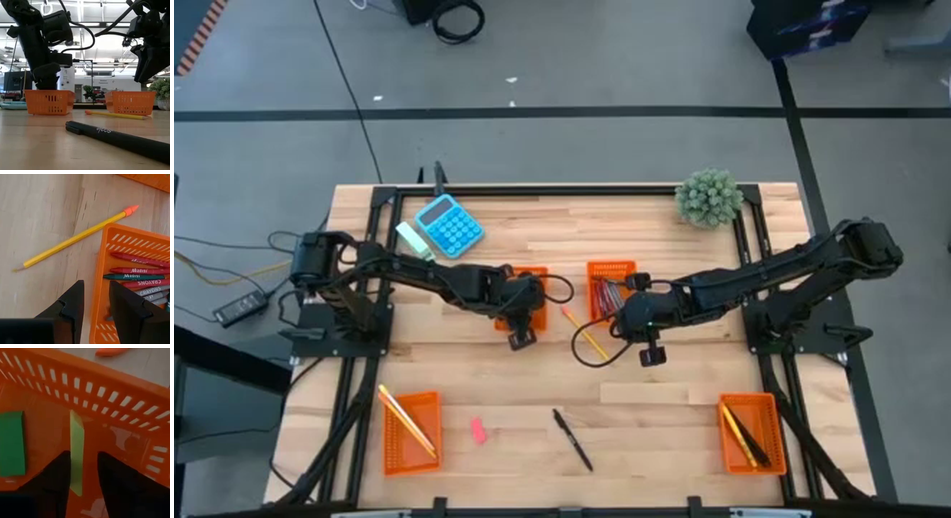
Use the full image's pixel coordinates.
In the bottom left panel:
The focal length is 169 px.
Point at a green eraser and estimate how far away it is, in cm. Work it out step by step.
Pixel: (10, 442)
Edge pixels: (9, 411), (13, 476)
Size in the image = √((13 − 9)² + (476 − 411)²) = 65 px
Physical size ≈ 4.9 cm
Distance from the camera = focal length × physical size ÷ size in the image = 169 × 4.9 ÷ 65 = 12.7 cm
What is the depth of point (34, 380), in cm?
11.0
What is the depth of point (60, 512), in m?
0.07
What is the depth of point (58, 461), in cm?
8.7
